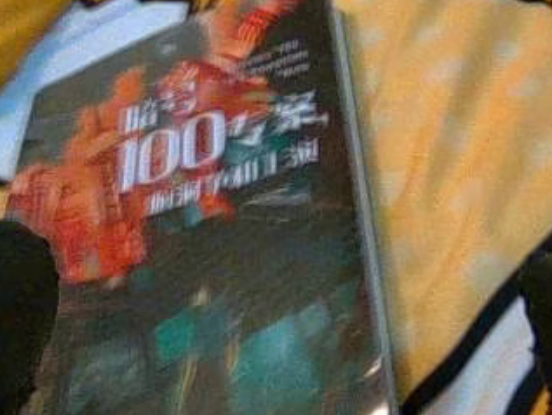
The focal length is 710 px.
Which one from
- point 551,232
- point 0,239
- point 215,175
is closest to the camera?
point 0,239

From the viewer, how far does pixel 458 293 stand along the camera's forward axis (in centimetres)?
18.4

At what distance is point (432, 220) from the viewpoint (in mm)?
200

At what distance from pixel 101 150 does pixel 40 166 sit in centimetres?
2.9

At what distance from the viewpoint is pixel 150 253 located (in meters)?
0.224

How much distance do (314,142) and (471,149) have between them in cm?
4.7

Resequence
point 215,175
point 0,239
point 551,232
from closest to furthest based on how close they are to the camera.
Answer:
point 0,239 → point 551,232 → point 215,175

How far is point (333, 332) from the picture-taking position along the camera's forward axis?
0.181m

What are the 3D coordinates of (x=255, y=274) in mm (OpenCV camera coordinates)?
(-6, 19, 202)

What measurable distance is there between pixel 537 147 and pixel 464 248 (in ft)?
0.126

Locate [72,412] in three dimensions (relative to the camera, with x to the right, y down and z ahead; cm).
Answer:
(-5.9, 5.9, 20.2)

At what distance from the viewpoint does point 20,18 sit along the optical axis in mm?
314

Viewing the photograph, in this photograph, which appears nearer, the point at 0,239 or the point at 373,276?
the point at 0,239

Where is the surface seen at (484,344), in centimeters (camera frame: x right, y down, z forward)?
(5.0, 3.3, 17.4)

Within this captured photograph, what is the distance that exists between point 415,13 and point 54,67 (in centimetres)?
16.2

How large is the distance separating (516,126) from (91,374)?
145mm

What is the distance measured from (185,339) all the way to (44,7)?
197mm

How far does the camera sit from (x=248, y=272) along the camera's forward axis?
0.667 ft

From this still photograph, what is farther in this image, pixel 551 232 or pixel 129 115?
pixel 129 115

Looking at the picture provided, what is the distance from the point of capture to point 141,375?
0.651 feet

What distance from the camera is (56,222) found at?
0.252 m

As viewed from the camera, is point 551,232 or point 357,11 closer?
point 551,232

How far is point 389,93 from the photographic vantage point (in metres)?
0.234
